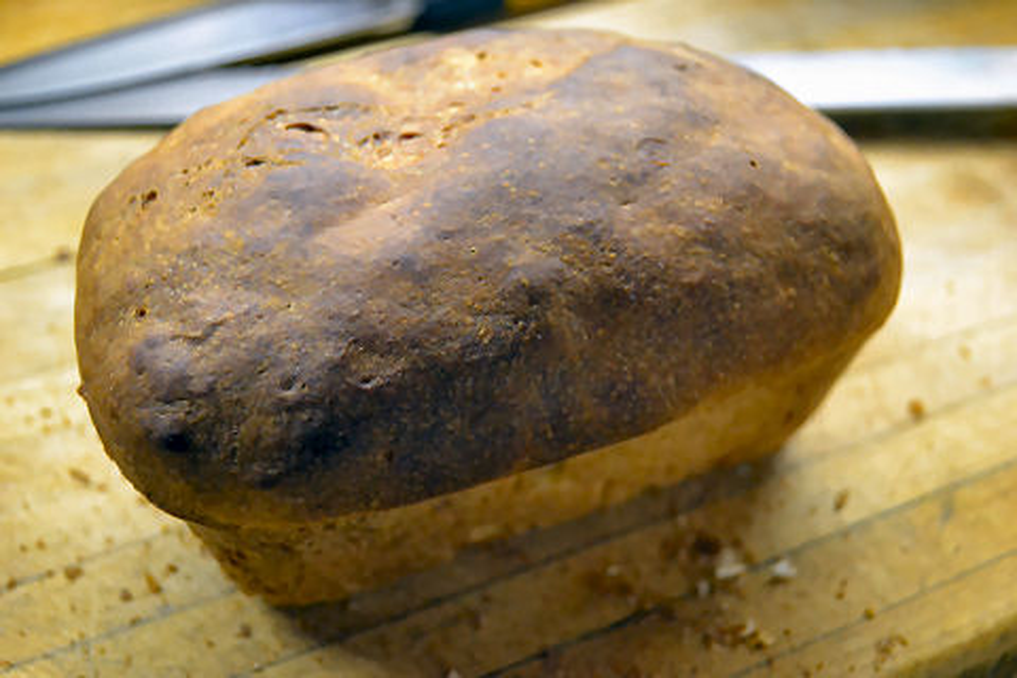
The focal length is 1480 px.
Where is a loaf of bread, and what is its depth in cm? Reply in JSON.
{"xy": [471, 297], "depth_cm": 36.7}
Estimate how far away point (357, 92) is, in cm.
40.9
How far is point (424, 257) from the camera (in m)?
0.369
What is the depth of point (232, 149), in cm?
39.6
